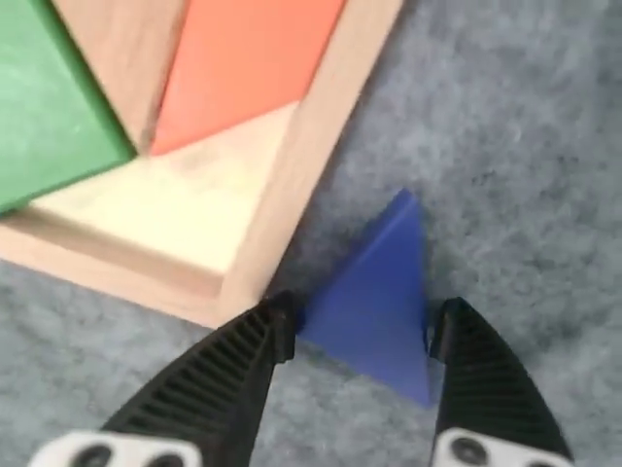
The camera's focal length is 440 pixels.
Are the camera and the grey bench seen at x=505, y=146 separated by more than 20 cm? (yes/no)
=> no
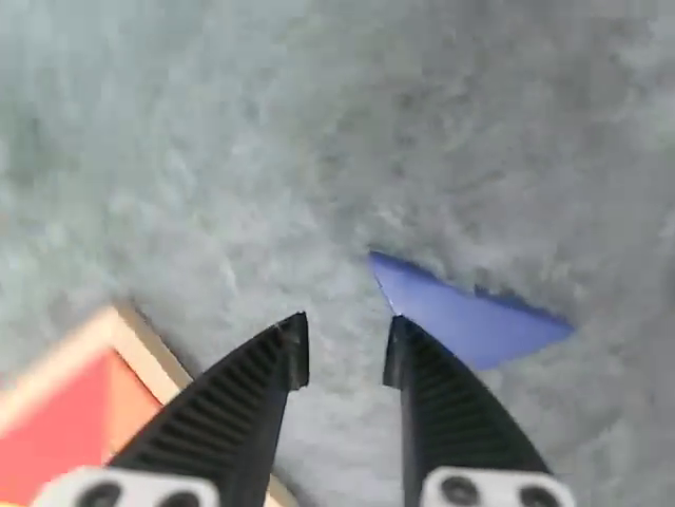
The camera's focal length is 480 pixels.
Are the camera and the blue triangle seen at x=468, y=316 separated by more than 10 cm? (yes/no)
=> yes
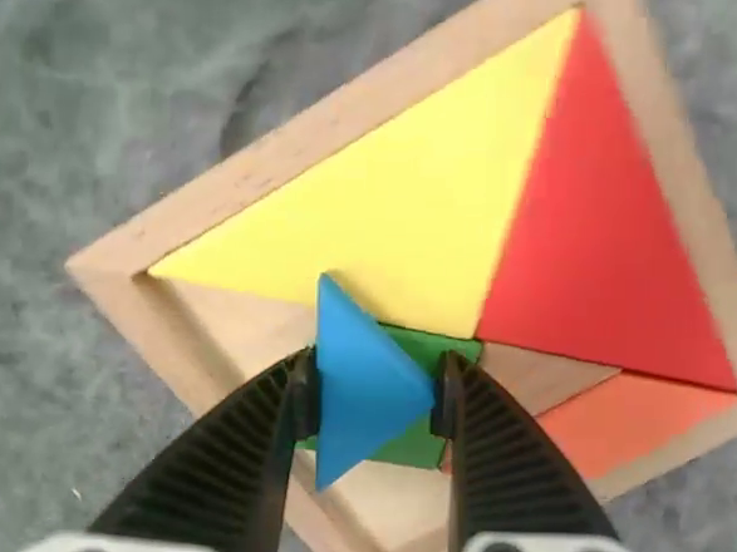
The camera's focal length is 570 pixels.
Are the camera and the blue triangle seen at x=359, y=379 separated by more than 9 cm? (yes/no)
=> yes
